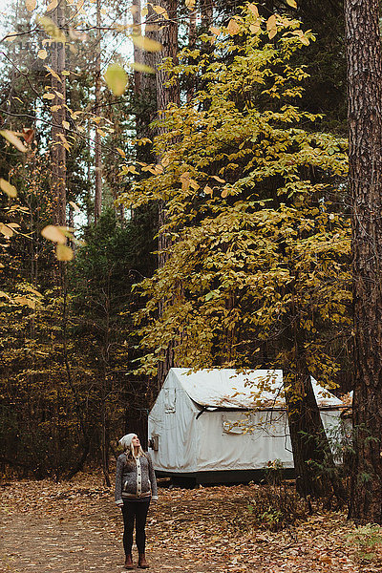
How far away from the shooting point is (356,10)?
819 centimetres

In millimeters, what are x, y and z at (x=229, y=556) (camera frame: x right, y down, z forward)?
(456, 3178, 7527)

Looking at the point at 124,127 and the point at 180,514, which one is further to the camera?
the point at 124,127

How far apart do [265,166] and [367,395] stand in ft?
13.3

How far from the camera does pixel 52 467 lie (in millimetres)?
18078

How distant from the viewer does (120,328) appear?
1783cm

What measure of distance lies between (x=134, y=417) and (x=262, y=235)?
421 inches

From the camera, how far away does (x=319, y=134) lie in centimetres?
1022

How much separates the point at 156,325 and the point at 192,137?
3.12 m

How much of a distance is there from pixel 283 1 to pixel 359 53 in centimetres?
572

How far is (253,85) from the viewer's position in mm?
11867

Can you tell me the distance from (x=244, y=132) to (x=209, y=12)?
38.8 feet

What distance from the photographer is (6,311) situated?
1908 cm

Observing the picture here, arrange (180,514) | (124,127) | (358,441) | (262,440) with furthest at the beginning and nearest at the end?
(124,127) → (262,440) → (180,514) → (358,441)

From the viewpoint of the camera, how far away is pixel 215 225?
956cm

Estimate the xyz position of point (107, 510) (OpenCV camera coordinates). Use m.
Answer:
(-1.56, 4.19, 11.95)

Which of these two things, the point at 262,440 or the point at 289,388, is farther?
the point at 262,440

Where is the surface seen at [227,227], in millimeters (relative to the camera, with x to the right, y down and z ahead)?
(535, -855, 9305)

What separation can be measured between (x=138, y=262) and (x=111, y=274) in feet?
2.99

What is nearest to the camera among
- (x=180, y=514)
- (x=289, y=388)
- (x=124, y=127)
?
(x=289, y=388)

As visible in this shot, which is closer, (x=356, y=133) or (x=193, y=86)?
(x=356, y=133)

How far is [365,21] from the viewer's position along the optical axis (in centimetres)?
814

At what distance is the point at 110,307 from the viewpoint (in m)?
18.5
